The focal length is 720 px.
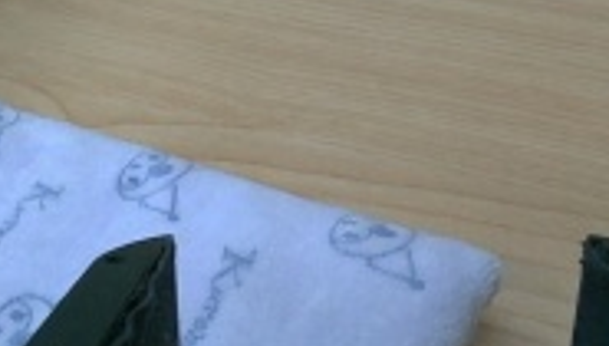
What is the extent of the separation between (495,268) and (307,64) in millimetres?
108

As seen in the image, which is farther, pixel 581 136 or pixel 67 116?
pixel 67 116

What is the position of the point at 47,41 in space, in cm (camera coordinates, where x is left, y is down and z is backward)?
(9.1, -4.6, -25.9)

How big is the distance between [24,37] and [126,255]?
0.637ft

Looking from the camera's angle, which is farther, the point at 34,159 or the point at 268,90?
the point at 268,90

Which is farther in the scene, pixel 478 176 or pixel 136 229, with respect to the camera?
pixel 478 176

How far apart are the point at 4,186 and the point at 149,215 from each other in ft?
0.133

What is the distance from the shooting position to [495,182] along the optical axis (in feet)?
0.596

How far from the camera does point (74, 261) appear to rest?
0.155 m

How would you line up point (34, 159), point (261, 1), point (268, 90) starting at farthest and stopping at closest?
point (261, 1) → point (268, 90) → point (34, 159)

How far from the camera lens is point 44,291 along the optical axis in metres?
0.150

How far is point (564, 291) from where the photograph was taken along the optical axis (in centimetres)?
15.7

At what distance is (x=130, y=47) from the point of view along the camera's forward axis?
248 mm

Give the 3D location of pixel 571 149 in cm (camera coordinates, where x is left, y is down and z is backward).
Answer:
(-6.9, -0.6, -18.5)

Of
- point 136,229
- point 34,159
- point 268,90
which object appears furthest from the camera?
point 268,90

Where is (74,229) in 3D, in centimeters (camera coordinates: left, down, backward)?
(5.2, 1.3, -16.2)

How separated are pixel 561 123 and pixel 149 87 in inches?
4.91

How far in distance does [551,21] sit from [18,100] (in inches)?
6.73

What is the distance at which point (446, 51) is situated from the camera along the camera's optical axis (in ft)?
0.721

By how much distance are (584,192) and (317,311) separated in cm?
8.1

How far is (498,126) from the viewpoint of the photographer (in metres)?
0.195

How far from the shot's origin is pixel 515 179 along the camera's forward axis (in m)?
0.181

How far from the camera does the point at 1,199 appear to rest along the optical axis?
0.172 metres
